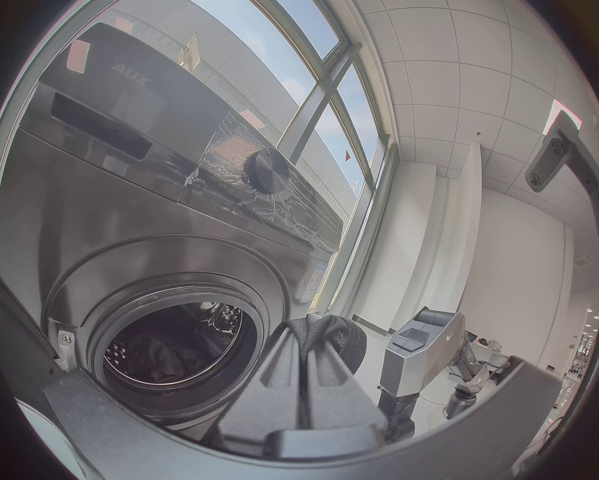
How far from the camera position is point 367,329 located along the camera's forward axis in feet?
6.697

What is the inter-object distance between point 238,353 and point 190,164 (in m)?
0.389

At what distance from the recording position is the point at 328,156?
4.416ft

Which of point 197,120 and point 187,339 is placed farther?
point 187,339

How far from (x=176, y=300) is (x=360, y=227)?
218.4 cm

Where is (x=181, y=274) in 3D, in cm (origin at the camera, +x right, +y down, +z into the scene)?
(-13.5, 4.0, 15.9)

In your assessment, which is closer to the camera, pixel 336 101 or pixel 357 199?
pixel 336 101

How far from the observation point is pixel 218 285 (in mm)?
202

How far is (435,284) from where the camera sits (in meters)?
1.884

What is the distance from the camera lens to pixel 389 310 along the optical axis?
6.624 feet

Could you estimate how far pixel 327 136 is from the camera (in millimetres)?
1265

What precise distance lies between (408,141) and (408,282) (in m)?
2.116

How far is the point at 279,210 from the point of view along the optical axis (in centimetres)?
22.6

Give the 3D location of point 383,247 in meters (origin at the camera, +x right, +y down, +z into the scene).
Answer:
(1.244, 0.119, 2.241)

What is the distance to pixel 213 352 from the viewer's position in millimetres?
344

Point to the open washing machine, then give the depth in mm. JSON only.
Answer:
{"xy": [156, 205], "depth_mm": 117}

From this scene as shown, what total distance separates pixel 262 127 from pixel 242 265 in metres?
0.907

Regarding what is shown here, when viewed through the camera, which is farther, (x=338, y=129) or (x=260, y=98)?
(x=338, y=129)

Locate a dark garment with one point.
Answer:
[337,329]
